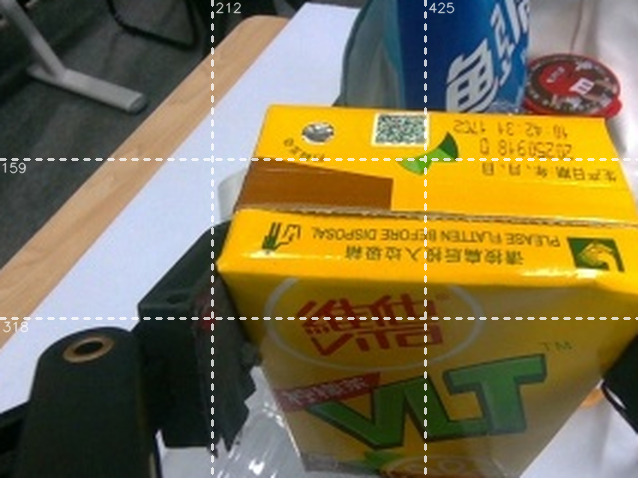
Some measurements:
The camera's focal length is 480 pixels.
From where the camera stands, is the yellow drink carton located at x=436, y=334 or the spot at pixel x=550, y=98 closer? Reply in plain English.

The yellow drink carton located at x=436, y=334 is the nearer one.

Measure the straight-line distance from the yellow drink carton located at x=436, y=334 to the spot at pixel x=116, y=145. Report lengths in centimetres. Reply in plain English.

The distance is about 150.1 cm.

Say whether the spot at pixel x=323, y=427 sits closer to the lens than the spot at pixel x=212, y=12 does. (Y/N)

Y

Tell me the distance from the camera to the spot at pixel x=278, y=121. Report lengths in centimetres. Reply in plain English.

Close to 9.5 cm.

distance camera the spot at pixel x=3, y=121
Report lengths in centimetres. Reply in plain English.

I'd estimate 159.5 cm.

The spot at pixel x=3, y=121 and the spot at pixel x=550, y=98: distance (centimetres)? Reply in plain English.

Around 173.8 cm, point to point.

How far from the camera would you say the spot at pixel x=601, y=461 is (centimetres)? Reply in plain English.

Depth: 23.8 cm.

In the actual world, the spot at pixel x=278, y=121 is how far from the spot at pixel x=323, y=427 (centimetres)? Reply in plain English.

About 7.7 cm apart.

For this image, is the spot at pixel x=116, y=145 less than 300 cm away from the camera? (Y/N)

Y

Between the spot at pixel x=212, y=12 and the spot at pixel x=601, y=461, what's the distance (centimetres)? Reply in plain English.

I'd say 144.9 cm.

